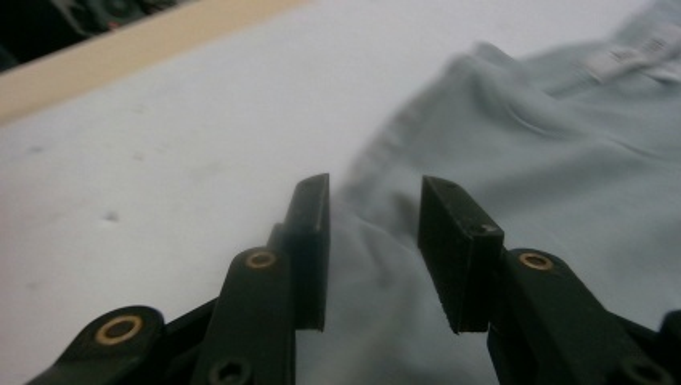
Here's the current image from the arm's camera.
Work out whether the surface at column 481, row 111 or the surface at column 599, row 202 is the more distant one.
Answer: The surface at column 481, row 111.
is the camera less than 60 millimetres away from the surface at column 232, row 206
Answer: No.
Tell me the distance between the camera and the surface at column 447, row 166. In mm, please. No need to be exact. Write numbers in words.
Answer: One hundred forty-eight millimetres.
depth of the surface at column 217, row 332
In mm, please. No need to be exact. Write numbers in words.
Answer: Fifty-five millimetres.
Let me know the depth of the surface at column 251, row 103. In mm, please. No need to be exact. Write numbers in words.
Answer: One hundred seventy-nine millimetres.
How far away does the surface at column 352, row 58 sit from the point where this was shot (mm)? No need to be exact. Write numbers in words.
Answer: One hundred eighty-nine millimetres.
